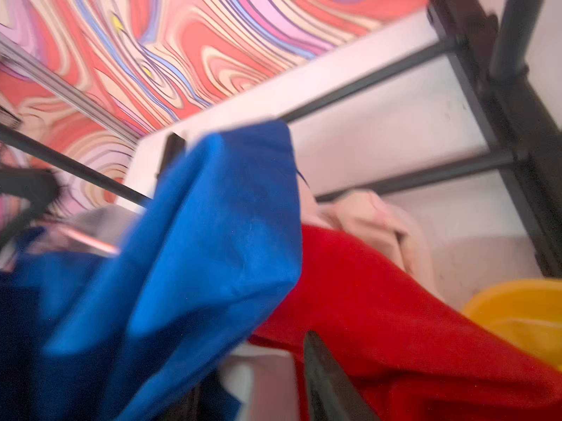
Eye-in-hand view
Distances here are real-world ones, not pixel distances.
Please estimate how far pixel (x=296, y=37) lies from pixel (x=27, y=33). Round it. 64 centimeters
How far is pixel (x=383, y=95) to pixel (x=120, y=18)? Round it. 54 centimeters
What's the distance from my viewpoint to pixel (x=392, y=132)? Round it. 33 centimeters
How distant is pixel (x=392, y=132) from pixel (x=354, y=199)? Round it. 22 centimeters
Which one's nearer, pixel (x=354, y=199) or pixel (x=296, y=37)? pixel (x=354, y=199)
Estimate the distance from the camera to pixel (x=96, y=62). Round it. 55 centimeters
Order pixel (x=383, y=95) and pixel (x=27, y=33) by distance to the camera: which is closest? pixel (x=383, y=95)
